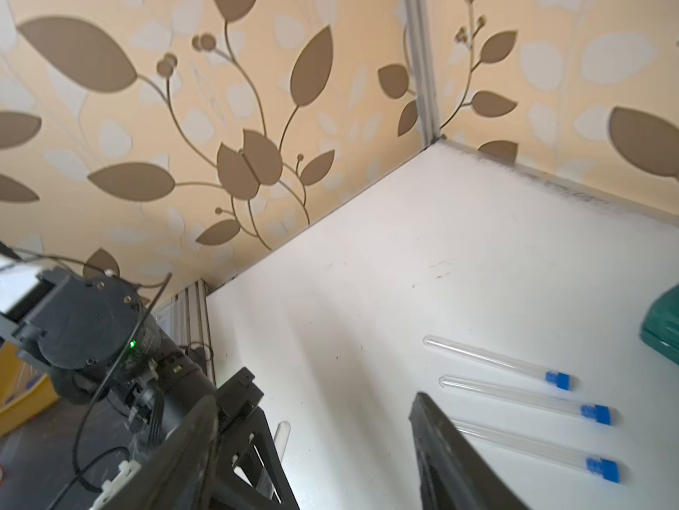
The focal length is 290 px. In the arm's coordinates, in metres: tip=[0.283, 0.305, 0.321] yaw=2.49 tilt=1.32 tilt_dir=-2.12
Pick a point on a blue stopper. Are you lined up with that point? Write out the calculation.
Blue stopper: pixel (557, 380)
Going straight down, the gripper lands: below the image
Offset right in the image: about 0.178 m
Offset up in the image: about 0.112 m
Image right, in the arm's axes = (cos(yaw), sin(yaw)) = (cos(2.49), sin(2.49)) = (-0.795, 0.606)
Image up, in the arm's axes = (-sin(yaw), cos(yaw)) = (-0.606, -0.795)
Move = offset right * image right + offset up * image up = 0.178 * (-0.795, 0.606) + 0.112 * (-0.606, -0.795) = (-0.209, 0.019) m
Target = tip + move = (0.283, 0.305) + (-0.209, 0.019) = (0.074, 0.324) m
Distance to move = sqrt((-0.209)^2 + 0.019^2) = 0.210 m
Lined up (within 0.02 m)? 0.210 >= 0.02, so no
